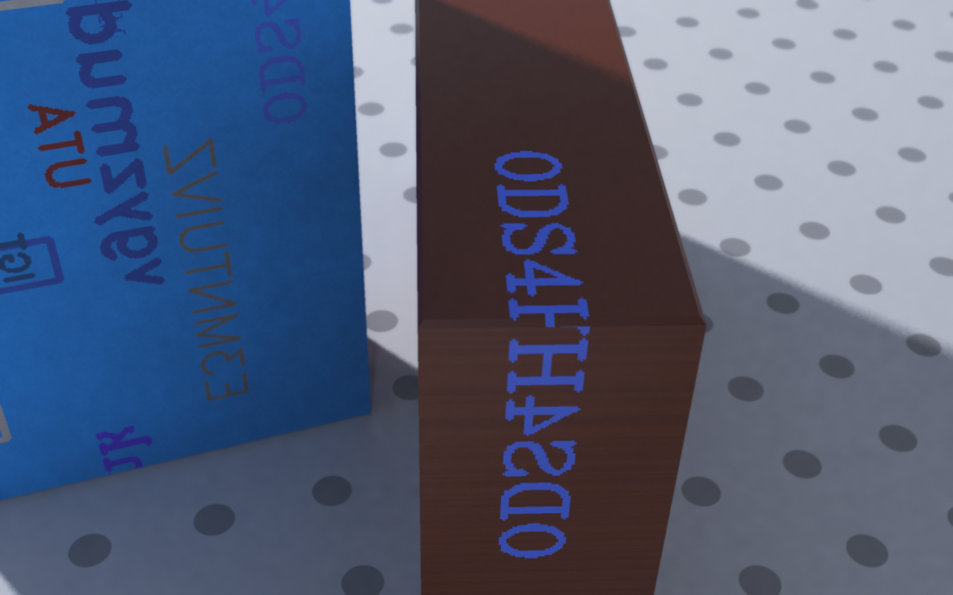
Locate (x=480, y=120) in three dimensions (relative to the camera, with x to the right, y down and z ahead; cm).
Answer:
(0.1, -2.7, 18.1)

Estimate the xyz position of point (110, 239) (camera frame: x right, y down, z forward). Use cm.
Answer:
(-6.7, -1.1, 21.4)

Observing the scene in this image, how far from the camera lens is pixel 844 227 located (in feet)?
1.069

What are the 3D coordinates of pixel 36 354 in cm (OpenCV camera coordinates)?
(-8.4, 1.1, 22.4)

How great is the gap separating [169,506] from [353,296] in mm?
58

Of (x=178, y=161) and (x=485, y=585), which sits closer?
(x=485, y=585)

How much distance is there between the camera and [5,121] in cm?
19.3

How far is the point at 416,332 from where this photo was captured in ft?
0.944

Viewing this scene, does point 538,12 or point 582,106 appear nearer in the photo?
point 582,106

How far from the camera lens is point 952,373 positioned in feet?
0.920

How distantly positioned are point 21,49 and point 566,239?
0.095 metres

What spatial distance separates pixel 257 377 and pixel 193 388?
0.013 m

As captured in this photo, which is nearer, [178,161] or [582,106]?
[582,106]

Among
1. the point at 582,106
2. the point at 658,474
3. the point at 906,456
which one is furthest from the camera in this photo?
the point at 906,456

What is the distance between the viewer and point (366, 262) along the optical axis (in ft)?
1.013

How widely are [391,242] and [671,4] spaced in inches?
6.97

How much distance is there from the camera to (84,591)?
22.7cm

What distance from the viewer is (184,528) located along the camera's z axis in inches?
9.43

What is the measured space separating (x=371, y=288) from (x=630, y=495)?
0.479ft

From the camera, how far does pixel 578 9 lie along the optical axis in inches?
8.31

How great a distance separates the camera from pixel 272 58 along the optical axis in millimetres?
202

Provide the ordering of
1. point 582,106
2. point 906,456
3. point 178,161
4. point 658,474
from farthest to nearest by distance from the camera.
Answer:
point 906,456 > point 178,161 > point 582,106 > point 658,474
